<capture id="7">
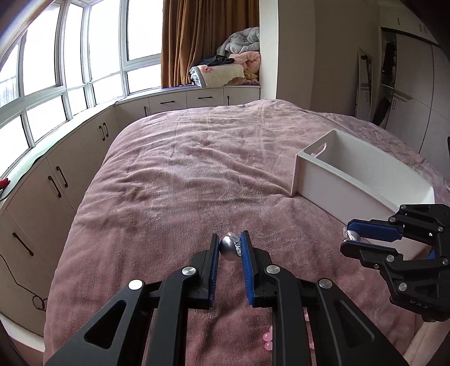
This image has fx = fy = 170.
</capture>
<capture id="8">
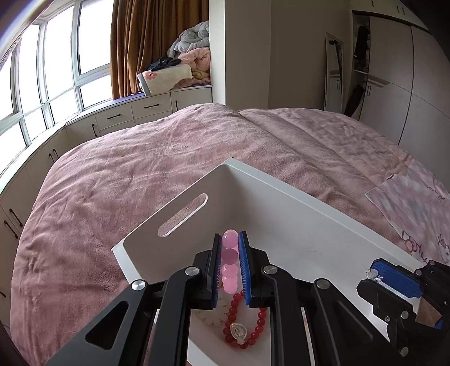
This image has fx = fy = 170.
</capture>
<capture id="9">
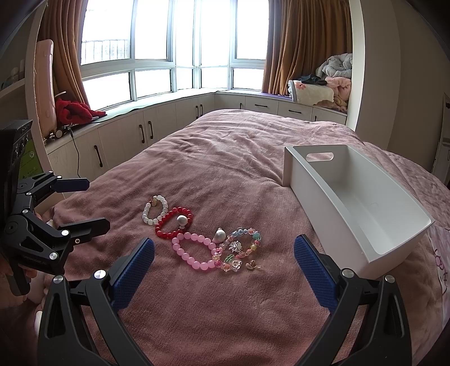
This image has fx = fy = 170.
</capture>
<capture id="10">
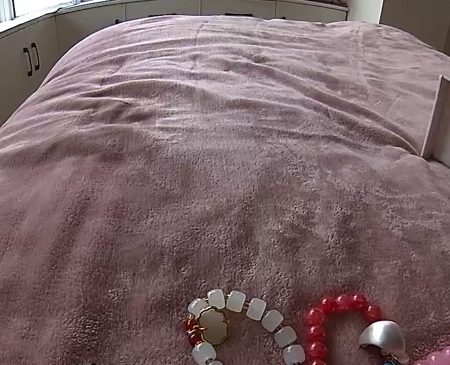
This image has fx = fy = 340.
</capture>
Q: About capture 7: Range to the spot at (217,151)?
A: 17 inches.
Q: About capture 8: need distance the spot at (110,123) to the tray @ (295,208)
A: 64 inches.
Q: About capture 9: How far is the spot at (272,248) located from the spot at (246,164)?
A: 10 inches.
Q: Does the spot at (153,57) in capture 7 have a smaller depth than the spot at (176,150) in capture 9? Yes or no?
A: No.
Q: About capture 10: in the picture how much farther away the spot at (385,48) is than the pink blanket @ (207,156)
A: 13 inches.
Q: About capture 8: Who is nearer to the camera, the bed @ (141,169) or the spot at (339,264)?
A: The spot at (339,264).
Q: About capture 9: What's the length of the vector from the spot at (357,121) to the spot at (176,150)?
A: 57 inches.
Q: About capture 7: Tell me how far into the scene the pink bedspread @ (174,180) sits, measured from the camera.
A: 13 inches.
